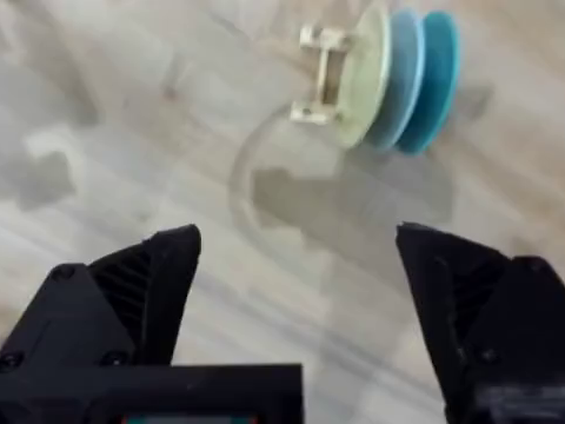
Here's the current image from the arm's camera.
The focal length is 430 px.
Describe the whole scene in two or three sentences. Three round plates or discs, coloured cream-yellow, light blue and teal, stand side by side in a small pale rack near the top of the view. They cast a shadow on a light, mottled surface. Two black gripper fingers reach in from the lower left and lower right.
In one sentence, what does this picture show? A black gripper is open above a pale, streaky surface where a small rack holds three upright round plates or discs.
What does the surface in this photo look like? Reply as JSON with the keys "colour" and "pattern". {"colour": "pale beige and grey", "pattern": "streaky and mottled"}
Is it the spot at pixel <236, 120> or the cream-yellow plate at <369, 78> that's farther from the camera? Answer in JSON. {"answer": "spot at pixel <236, 120>"}
